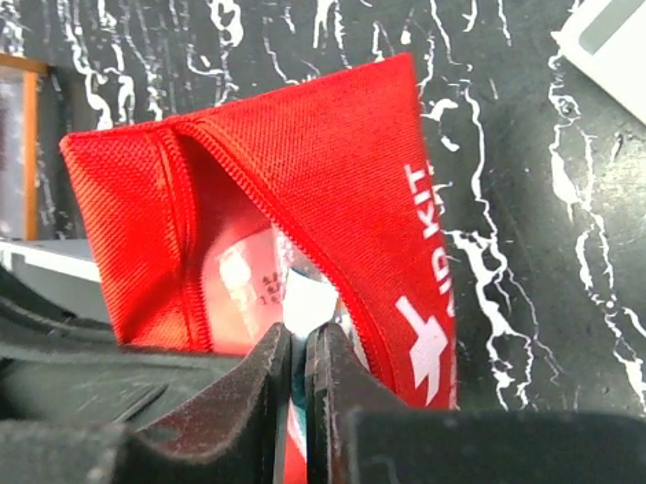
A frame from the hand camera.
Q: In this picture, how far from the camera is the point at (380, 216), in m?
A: About 0.157 metres.
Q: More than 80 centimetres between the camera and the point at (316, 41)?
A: no
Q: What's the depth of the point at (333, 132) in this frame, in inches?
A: About 6.0 inches.
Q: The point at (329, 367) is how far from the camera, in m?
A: That's 0.104 metres.
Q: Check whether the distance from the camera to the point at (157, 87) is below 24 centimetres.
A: no
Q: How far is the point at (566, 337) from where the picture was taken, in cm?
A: Roughly 27.0 centimetres.
